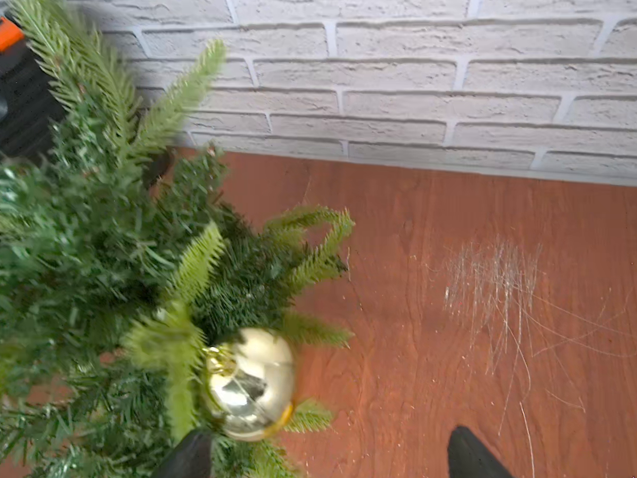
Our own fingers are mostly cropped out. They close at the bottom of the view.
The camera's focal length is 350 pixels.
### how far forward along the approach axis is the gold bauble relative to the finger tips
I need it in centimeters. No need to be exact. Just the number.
7

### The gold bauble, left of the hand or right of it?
left

